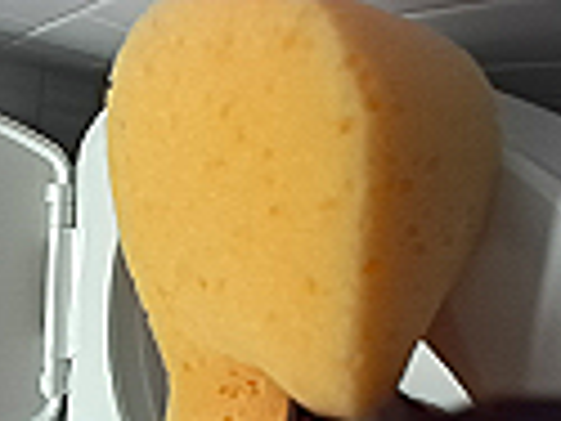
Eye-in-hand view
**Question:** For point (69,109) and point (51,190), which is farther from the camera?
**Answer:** point (69,109)

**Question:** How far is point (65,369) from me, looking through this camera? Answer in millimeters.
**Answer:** about 368 millimetres

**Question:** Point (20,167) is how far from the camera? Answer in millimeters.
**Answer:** about 358 millimetres

